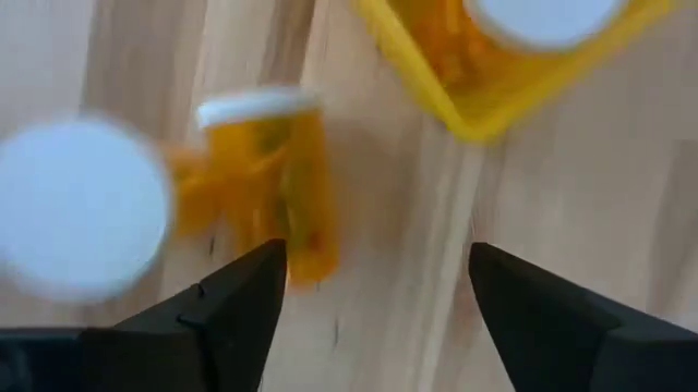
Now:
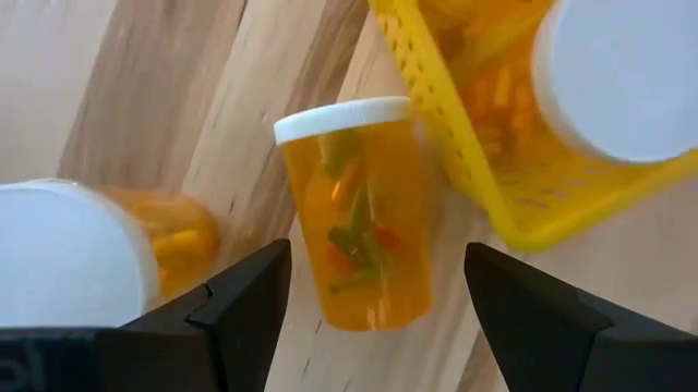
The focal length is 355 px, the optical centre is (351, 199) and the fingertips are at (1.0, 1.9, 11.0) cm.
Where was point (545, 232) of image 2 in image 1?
[494, 120]
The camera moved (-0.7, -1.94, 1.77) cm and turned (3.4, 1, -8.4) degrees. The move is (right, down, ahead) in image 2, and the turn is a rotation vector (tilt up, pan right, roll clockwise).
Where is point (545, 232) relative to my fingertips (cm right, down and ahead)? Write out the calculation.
Same point in image 1: (494, 120)
Lens distortion: small
Corrected for the turn = (494, 120) rotated by (-3.4, -1, 8.4) degrees = (494, 163)
Parallax in y = 163 - 232 = -69 px
Pixels from centre = 163 - 199 = -36 px
Depth = (focal length * move down - pixels from centre * move ahead) / parallax = (355 * (-1.94) - (-36) * 1.77) / (-69) = (-688.7 - (-63.72)) / (-69) = -624.98 / (-69) = 9.1 cm
Right of the camera = (x - centre x) * depth / focal length = (545 - 351) * 9.1 / 355 = 5.0 cm
Down from the camera = (y - centre y) * depth / focal length = (232 - 199) * 9.1 / 355 = 0.8 cm
Offset = (right, down, depth) - fingertips = (5.0, 0.8, 9.1) - (1.0, 1.9, 11.0) = (4.0, -1.1, -1.9) cm
Between the fingers? maybe
